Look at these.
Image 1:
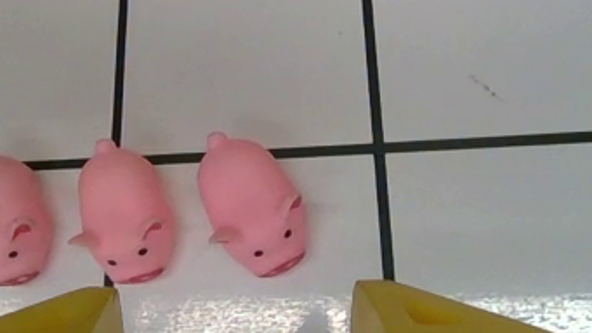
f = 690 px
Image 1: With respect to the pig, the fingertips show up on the right side of the frame.
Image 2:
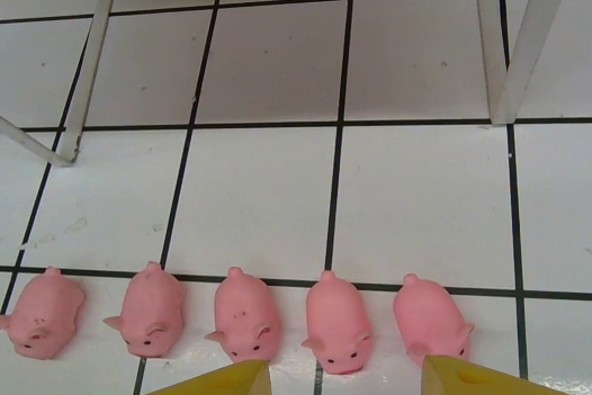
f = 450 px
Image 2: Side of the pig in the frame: left.
